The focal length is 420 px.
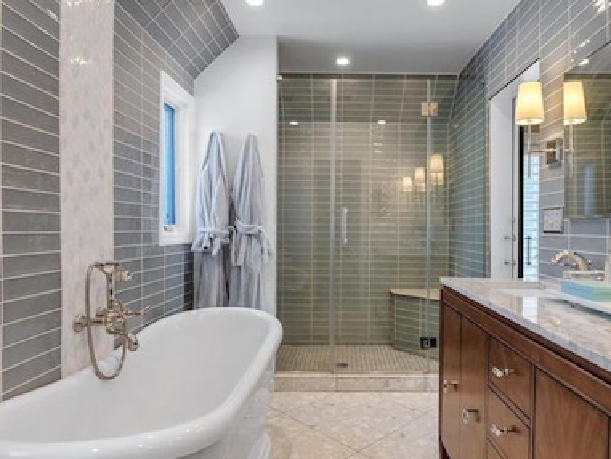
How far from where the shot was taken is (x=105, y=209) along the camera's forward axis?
1.95 metres

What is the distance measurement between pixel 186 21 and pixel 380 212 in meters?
2.06

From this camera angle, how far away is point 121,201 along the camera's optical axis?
2.11 metres

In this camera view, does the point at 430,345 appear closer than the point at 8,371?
No

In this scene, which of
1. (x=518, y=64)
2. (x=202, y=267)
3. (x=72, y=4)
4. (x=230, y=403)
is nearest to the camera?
(x=230, y=403)

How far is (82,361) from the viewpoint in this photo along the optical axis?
1.75 m

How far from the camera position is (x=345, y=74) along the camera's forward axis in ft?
11.8

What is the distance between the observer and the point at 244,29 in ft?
9.78

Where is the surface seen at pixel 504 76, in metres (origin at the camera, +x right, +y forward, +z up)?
(1.32, 2.67, 1.01)

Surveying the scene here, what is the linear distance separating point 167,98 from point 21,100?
144cm

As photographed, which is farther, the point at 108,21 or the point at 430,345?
the point at 430,345

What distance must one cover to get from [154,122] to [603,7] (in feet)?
7.42

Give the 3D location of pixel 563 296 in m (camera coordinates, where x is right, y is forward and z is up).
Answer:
(0.87, 1.34, -0.22)

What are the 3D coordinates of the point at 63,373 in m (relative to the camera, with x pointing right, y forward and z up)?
(-0.87, 1.62, -0.53)

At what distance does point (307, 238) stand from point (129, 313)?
1850 millimetres

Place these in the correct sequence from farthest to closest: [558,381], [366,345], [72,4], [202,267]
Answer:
[366,345]
[202,267]
[72,4]
[558,381]

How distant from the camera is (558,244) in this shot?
2.04 meters

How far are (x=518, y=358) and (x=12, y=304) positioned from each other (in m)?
1.51

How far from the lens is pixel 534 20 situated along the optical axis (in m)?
2.27

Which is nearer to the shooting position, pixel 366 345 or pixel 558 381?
pixel 558 381

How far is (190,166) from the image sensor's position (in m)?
3.04

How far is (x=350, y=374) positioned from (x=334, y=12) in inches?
96.5

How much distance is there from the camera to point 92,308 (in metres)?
1.81
